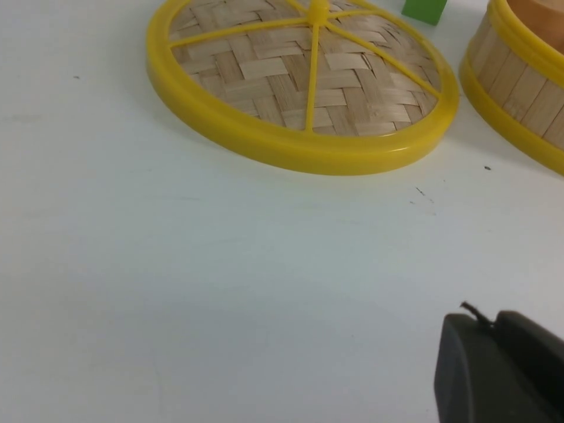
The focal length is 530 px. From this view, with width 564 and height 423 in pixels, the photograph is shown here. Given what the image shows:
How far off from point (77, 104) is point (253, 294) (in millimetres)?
163

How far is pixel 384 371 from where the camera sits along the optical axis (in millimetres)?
228

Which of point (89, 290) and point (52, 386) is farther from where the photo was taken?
point (89, 290)

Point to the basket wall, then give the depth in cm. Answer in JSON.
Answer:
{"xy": [551, 112], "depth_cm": 35.0}

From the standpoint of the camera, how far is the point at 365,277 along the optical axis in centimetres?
26.3

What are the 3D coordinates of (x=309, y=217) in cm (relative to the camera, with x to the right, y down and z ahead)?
(1.5, 0.3, 28.5)

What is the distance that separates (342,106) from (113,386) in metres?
0.206

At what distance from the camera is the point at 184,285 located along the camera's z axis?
23.8 cm

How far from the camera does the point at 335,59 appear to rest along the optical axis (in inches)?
13.58

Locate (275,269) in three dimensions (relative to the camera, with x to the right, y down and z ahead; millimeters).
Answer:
(-3, 28, 255)

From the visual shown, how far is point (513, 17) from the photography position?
1.197 feet

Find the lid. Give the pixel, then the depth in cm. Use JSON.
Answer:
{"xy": [304, 83], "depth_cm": 32.6}

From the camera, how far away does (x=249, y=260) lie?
25.6 cm

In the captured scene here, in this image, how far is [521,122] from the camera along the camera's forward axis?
0.368 m

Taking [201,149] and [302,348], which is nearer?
[302,348]

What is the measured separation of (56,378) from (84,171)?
115 millimetres

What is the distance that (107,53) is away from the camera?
35.7 centimetres

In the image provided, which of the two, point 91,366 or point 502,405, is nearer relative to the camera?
point 502,405

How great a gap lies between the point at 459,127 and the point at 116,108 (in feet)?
0.763
